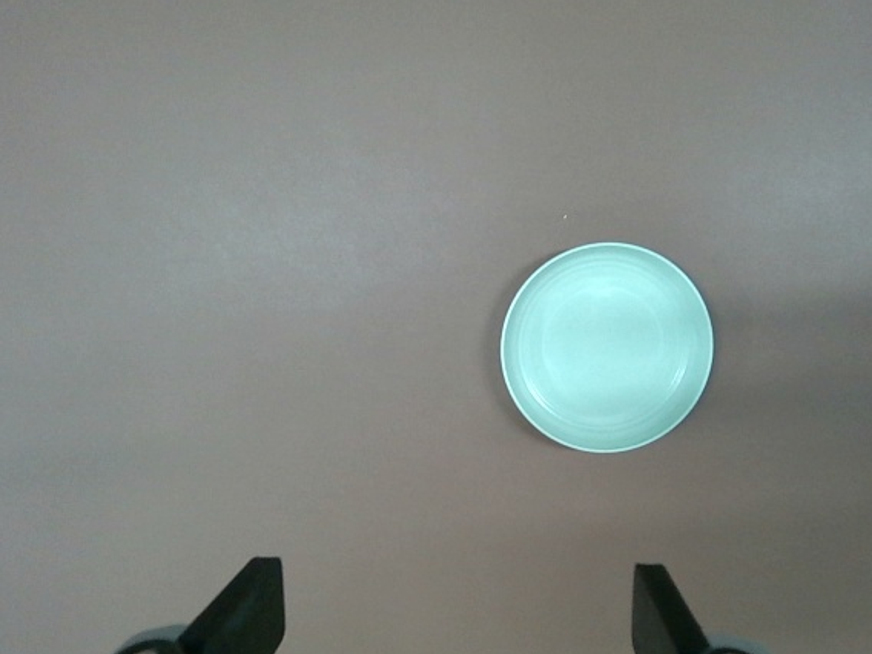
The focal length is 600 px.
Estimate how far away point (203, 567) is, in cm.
58.1
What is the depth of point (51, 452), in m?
0.57
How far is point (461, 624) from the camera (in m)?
0.58
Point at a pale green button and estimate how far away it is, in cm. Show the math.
Location: (605, 333)
Endpoints: (501, 347), (711, 347)
Size in pixels = 711 - 501 = 210 px
Actual size ~ 18.0 cm
Depth = focal length * actual size / size in pixels = 600 * 18.0 / 210 = 51.4 cm
